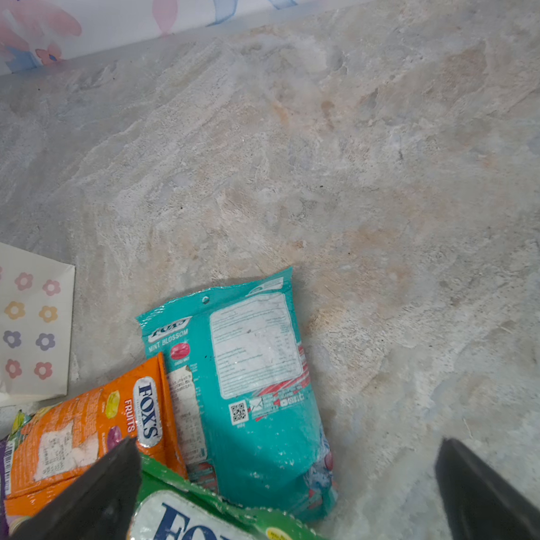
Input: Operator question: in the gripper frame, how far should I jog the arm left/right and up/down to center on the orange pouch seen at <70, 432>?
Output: left by 15.9 centimetres, then down by 10.2 centimetres
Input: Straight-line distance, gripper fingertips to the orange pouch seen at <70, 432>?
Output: 20.9 centimetres
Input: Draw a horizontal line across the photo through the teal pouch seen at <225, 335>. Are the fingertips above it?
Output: no
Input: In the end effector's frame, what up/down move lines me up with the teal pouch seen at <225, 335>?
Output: down by 4.7 centimetres
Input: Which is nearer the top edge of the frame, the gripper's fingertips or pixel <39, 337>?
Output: pixel <39, 337>
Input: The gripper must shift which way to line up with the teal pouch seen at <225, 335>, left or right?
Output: left
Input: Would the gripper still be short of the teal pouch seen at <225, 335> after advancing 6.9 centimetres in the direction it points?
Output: yes
